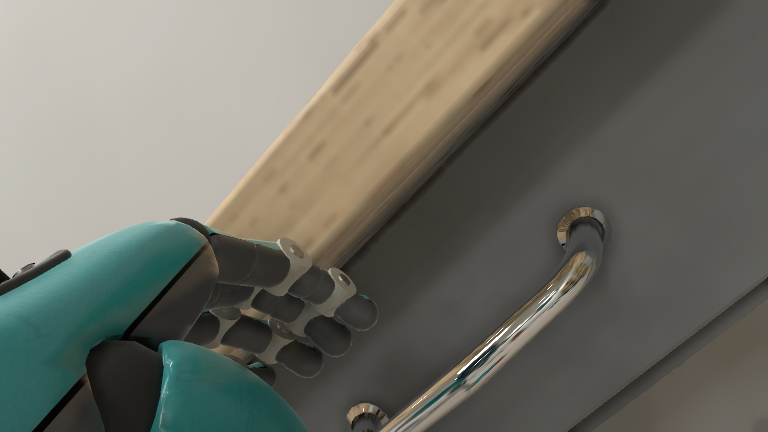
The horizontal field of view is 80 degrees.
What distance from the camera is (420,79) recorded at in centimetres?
13.5

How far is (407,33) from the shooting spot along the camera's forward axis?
0.13 meters

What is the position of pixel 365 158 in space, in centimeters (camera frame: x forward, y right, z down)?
(14.1, -0.6, -1.8)

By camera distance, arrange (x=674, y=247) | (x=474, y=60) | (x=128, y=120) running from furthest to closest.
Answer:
(x=128, y=120) → (x=674, y=247) → (x=474, y=60)

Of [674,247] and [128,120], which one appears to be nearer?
[674,247]

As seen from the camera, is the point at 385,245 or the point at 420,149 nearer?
the point at 420,149

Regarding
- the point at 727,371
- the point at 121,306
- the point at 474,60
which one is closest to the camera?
the point at 121,306

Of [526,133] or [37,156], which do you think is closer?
[526,133]

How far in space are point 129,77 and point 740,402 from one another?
1171 millimetres

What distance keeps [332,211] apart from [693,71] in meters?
0.14

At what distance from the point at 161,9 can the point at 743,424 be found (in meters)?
1.19

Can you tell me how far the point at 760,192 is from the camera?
0.17 meters

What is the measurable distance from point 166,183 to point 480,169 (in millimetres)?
812

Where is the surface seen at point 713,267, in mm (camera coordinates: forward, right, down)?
(177, 127, 20)

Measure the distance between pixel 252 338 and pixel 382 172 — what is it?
6.0cm

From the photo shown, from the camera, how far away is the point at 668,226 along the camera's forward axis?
0.584ft

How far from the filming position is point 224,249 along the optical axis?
90 millimetres

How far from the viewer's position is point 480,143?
0.19 metres

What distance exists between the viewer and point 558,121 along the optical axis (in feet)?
0.59

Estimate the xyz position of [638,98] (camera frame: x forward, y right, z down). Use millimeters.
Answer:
(175, 97, -45)

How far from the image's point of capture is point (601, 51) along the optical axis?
175 millimetres

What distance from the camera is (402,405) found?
0.21 m

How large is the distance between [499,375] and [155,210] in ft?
2.75
